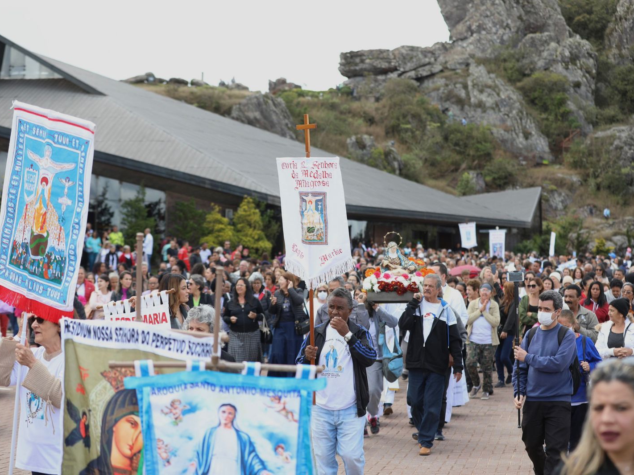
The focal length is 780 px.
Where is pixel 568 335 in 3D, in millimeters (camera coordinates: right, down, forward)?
(2285, 889, 7110)

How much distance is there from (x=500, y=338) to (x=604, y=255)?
33.7 meters

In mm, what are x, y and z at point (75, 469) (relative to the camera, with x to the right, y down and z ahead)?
(-1541, 1486, 4993)

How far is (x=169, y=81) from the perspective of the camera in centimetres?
7866

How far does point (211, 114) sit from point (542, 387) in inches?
1608

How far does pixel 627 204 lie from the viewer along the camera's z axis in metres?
69.5

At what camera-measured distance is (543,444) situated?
8.08m

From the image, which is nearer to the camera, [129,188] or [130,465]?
[130,465]

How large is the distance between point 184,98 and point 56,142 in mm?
64883

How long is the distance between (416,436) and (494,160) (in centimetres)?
6727

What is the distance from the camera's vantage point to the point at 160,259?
28.5 m

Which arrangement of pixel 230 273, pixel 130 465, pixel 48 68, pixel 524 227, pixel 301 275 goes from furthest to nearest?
pixel 524 227
pixel 48 68
pixel 230 273
pixel 301 275
pixel 130 465

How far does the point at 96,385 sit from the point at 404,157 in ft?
214

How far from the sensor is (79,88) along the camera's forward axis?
1471 inches

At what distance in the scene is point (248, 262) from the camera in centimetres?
1793

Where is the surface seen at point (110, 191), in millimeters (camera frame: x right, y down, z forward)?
(-7702, -1722, 29156)

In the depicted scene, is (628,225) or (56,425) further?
(628,225)

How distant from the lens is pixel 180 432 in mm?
4241

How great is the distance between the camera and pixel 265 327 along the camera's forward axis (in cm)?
1275

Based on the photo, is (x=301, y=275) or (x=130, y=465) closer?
(x=130, y=465)

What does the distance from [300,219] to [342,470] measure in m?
3.12

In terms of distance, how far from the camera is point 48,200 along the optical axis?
5.66 metres

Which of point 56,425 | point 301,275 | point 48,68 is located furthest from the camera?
point 48,68
